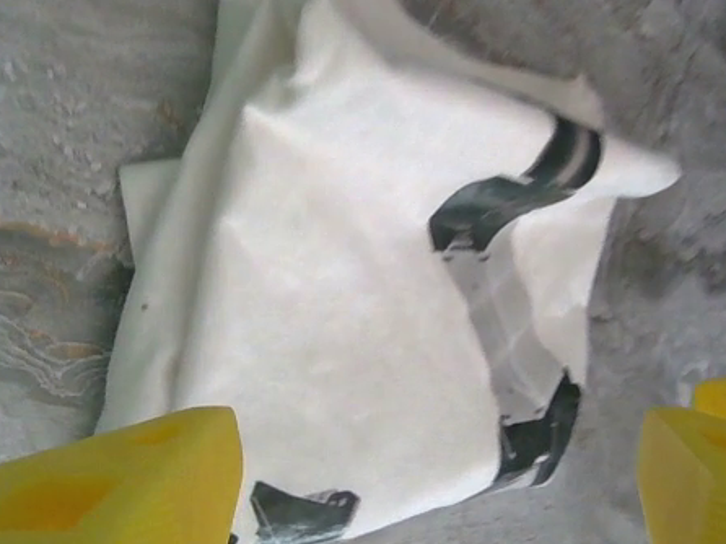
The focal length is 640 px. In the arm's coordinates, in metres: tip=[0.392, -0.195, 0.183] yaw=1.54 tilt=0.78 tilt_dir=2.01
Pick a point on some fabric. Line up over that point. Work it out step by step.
Fabric: at (368, 241)
Going straight down, the gripper lands at: (126, 269)
Gap right in the picture ≈ 0.081 m
Gap up in the picture ≈ 0.002 m
Picture right, in the arm's axes = (cos(yaw), sin(yaw)) = (cos(1.54), sin(1.54)) = (0.031, 1.000)
Picture up, in the arm's axes = (-sin(yaw), cos(yaw)) = (-1.000, 0.031)
Move = gap right × picture right + gap up × picture up = 0.081 × (0.031, 1.000) + 0.002 × (-1.000, 0.031) = (0.001, 0.081) m
New position = tip + move = (0.392, -0.195) + (0.001, 0.081) = (0.393, -0.114) m
Length of the move = √(0.001² + 0.081²) = 0.081 m
Lined up already (within 0.02 m)? 0.081 ≥ 0.02, so no
